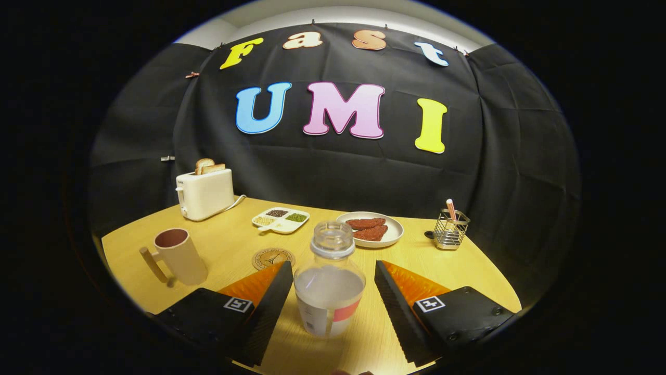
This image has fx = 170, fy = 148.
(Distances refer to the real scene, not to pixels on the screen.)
1. Now find how far the point at x=383, y=238 is from the point at x=378, y=107.
605 mm
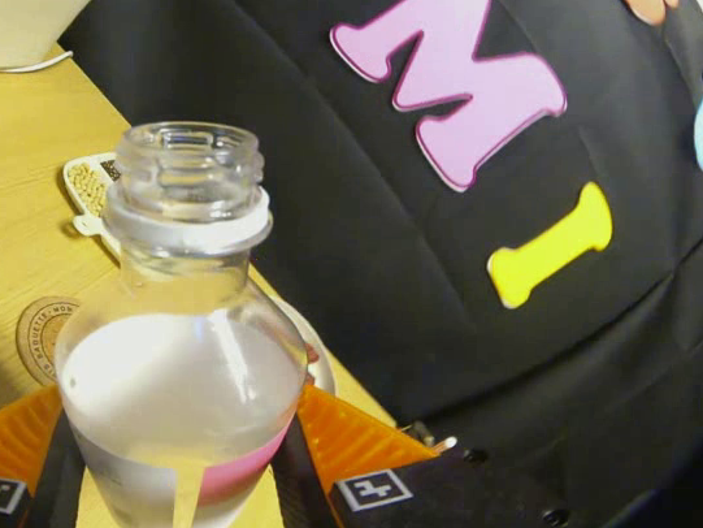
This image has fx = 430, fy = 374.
2. Now find how far the point at x=25, y=255 is from the round cork coaster at pixel x=43, y=334.
83 mm
